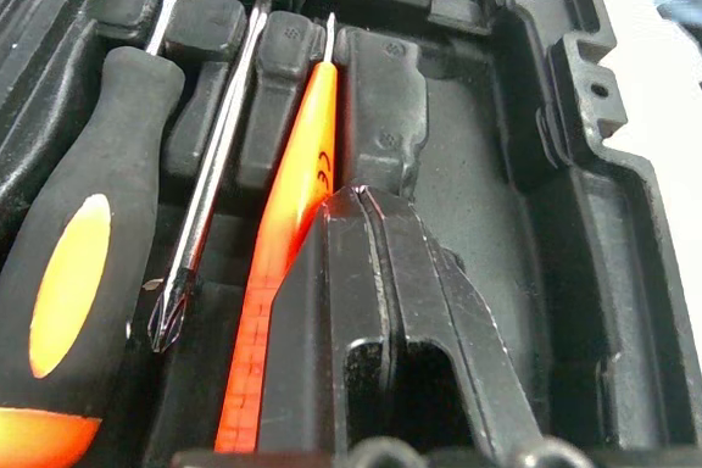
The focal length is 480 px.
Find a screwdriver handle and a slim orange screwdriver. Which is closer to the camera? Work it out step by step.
Screwdriver handle: pixel (43, 366), depth: about 6.8 cm
Slim orange screwdriver: pixel (302, 187), depth: about 9.5 cm
Depths: 6.8 < 9.5
Closer to the camera: screwdriver handle
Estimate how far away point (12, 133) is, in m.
0.088
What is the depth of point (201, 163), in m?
0.099
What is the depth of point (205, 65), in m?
0.111
